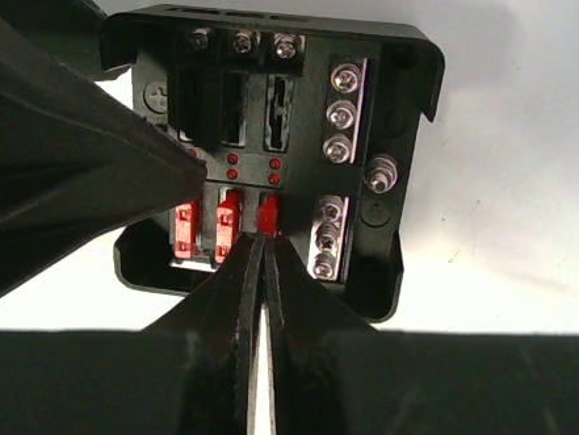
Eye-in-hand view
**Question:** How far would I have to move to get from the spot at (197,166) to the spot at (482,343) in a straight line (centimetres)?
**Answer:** 9.9 cm.

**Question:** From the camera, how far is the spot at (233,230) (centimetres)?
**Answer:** 14.8 cm.

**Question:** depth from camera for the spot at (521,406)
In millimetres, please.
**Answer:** 31 mm.

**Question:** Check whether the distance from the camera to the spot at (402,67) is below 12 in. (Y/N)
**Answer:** Y.

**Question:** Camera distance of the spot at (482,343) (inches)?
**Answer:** 1.3 in.

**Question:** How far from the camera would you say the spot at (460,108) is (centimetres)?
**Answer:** 16.0 cm.

